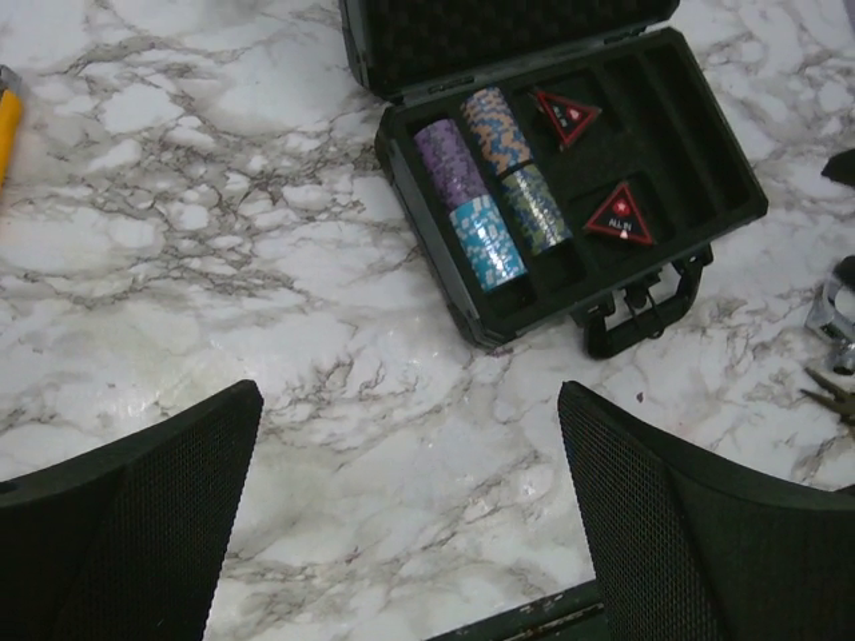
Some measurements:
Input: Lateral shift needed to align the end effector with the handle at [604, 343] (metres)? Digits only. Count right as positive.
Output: +0.159
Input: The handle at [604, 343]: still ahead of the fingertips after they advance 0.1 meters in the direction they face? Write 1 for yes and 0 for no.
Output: 1
